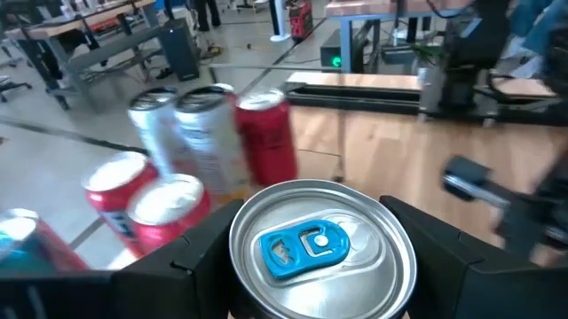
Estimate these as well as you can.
What lateral correction lines the TCP up with the red cola can located at (170, 205)?
Options: right 10 cm | left 10 cm
=> left 10 cm
From the wrist camera view, how far is the silver-topped can located at (324, 258) from the fingertips (centimeters)? Round it.
=> 3 cm.
